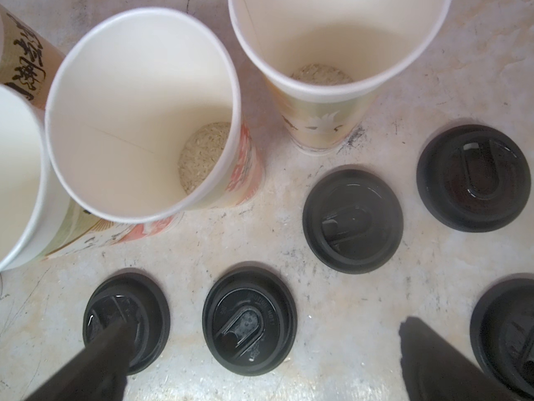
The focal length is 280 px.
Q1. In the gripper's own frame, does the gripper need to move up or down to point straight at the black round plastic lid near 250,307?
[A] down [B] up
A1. A

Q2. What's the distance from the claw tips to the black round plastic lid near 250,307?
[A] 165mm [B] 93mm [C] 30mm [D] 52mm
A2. A

